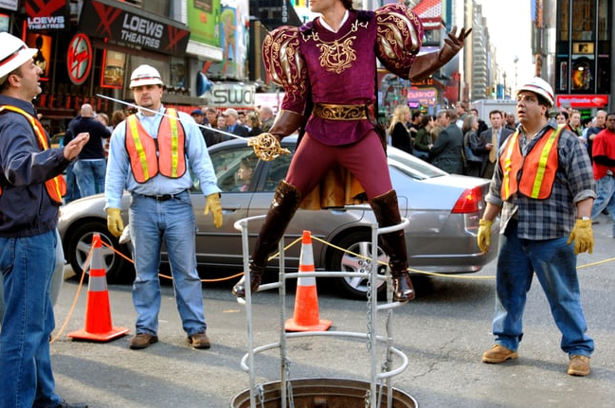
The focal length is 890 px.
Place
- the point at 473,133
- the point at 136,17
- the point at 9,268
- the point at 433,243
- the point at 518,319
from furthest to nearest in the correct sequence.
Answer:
the point at 136,17 → the point at 473,133 → the point at 433,243 → the point at 518,319 → the point at 9,268

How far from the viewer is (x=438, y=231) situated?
28.6 feet

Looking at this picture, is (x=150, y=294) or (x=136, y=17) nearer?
(x=150, y=294)

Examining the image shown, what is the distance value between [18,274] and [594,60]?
77.6m

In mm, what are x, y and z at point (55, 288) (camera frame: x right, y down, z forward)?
(-1488, 498, 5219)

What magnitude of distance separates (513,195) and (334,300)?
305 cm

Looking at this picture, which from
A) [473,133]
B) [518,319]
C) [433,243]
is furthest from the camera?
[473,133]

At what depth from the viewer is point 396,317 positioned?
8.14 metres

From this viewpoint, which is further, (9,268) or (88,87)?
(88,87)

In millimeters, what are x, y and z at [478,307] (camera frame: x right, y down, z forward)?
(1653, 1001, 8674)

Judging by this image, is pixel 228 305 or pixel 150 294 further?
pixel 228 305

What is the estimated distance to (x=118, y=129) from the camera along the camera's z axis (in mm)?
7180

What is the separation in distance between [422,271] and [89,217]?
12.1ft

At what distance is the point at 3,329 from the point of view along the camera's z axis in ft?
15.6

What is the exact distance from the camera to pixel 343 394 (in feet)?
19.1

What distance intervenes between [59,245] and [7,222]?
1.41 ft

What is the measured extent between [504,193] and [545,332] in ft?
5.70

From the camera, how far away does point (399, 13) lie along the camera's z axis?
478cm

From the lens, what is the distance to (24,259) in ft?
15.5

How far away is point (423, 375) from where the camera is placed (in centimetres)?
624

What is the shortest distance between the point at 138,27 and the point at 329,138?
4279 cm

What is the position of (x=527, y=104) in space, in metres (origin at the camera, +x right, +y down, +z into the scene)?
(1.56, -0.71, 6.36)

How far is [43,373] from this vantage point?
5.14 metres
